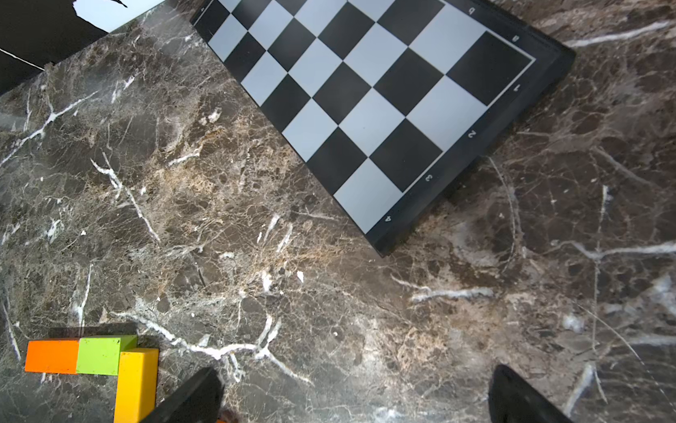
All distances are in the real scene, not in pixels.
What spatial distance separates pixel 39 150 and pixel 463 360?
0.57 m

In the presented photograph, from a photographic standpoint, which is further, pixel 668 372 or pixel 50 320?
pixel 50 320

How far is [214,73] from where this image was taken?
0.29m

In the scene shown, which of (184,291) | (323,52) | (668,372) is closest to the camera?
(668,372)

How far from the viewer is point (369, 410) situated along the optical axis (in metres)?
0.17

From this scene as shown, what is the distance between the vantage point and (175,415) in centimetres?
7.3

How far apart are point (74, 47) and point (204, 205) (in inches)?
16.28

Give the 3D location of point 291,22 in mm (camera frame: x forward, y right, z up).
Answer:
(221, -35, 137)

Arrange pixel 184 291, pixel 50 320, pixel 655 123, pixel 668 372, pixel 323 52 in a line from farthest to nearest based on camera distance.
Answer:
1. pixel 50 320
2. pixel 184 291
3. pixel 323 52
4. pixel 655 123
5. pixel 668 372

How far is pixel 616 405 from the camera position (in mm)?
126

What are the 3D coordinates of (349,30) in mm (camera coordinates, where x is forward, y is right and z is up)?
(198, 9, 119)

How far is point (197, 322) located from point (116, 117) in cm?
26.5

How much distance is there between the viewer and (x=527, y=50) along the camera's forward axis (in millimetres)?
149

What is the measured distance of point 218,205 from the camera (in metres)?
0.26

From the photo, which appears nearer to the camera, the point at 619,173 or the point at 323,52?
the point at 619,173

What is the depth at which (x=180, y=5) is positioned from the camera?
336 millimetres

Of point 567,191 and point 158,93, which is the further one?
point 158,93

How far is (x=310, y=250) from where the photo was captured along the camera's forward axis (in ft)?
0.69

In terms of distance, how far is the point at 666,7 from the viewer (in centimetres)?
15.2

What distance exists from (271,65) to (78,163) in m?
0.31

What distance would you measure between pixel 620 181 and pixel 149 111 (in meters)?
0.42

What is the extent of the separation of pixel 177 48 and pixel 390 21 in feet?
0.86

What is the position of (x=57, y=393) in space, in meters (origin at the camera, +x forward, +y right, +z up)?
(0.291, -0.292, -0.177)
